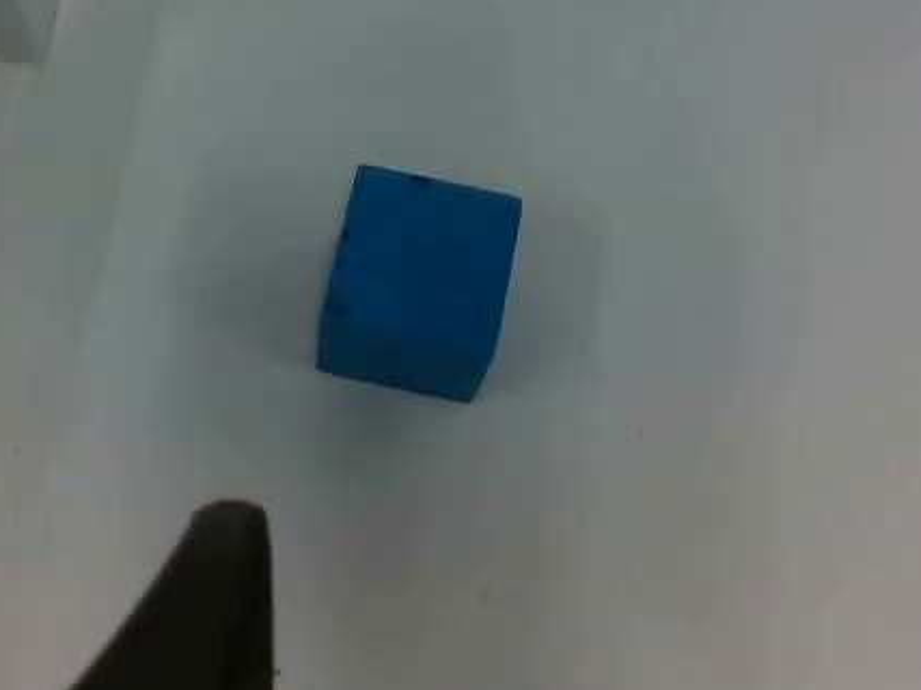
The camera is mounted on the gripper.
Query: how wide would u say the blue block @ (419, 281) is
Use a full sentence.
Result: The physical width of the blue block @ (419, 281) comes out to 2.0 inches.
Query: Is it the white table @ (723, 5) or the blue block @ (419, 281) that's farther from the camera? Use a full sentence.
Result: Between the white table @ (723, 5) and the blue block @ (419, 281), the object deeper in the scene is the white table.
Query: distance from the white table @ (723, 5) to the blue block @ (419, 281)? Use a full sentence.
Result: The vector from the white table @ (723, 5) to the blue block @ (419, 281) has a length of 7.3 inches.
